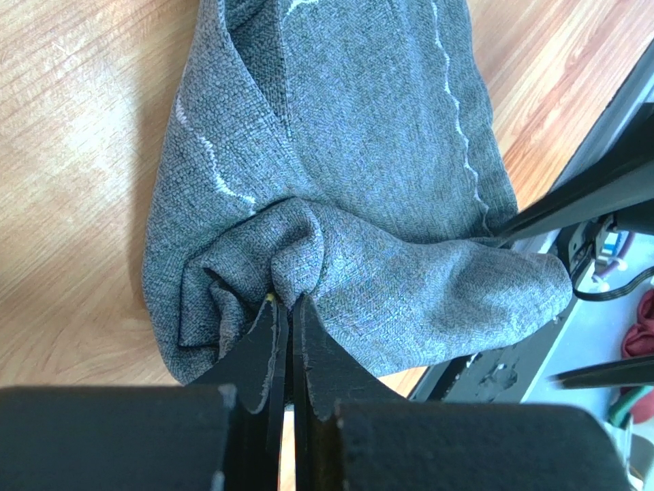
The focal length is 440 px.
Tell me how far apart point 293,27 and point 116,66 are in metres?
0.061

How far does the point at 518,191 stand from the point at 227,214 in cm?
23.0

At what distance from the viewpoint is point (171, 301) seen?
0.133m

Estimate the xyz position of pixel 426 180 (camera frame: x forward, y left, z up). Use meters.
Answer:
(0.218, -0.048, 0.031)

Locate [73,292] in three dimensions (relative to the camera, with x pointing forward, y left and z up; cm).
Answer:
(11.7, 7.0, -1.3)

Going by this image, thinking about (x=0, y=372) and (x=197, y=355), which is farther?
(x=197, y=355)

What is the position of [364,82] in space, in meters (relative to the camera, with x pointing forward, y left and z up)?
(0.175, -0.014, 0.064)

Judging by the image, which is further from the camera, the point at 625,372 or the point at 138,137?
the point at 625,372

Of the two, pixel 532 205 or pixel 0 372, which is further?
pixel 532 205

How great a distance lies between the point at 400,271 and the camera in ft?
0.586

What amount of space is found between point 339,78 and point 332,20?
0.065ft

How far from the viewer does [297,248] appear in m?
0.138

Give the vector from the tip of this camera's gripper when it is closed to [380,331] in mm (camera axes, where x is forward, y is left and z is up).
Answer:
(19, -32, -12)

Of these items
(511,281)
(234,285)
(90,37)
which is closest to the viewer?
(90,37)

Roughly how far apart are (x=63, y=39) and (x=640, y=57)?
47.4cm

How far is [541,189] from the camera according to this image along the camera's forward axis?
0.327 m

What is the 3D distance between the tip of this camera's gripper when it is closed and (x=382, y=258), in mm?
45

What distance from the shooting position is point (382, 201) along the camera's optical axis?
198mm

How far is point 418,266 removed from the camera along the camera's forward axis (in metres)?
0.187

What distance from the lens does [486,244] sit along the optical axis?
0.797ft

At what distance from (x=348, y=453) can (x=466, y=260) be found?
0.204 metres

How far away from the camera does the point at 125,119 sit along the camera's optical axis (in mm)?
116

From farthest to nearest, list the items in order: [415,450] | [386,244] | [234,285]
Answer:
[386,244]
[234,285]
[415,450]

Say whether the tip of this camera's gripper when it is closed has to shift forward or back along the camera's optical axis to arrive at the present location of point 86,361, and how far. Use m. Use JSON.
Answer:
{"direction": "back", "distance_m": 0.025}

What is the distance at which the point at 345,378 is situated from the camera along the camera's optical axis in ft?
0.262

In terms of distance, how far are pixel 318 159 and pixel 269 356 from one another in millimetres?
94

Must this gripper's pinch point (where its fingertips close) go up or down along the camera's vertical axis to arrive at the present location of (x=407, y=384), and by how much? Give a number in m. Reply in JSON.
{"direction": "down", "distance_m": 0.061}
